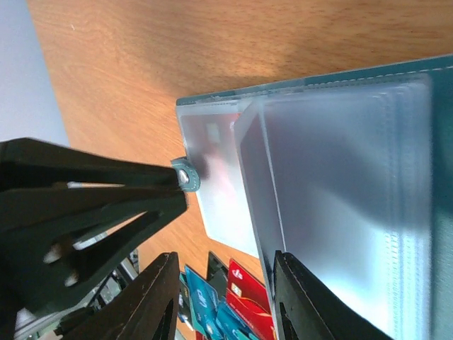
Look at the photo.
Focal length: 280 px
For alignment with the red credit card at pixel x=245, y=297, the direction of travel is right.
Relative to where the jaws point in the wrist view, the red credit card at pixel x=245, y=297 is 111 mm down.
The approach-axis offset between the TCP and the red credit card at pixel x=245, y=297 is 78 mm.
